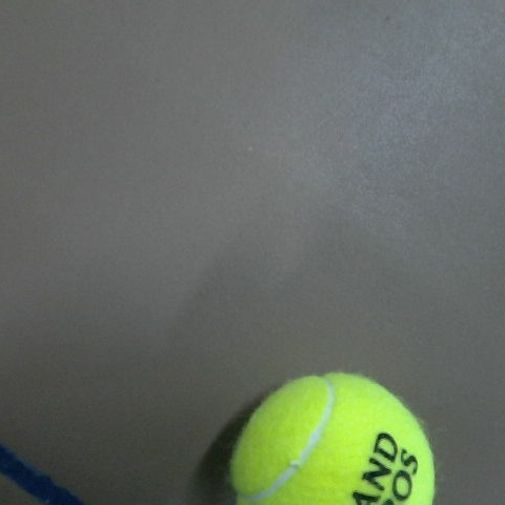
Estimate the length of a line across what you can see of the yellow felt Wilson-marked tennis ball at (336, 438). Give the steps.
True span ≈ 6.4 cm
Endpoints: (240, 438), (425, 438)
Apparent span = 425 - 240 = 185 px
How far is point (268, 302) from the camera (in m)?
0.209
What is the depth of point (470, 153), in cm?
22.1
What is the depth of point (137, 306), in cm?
20.3
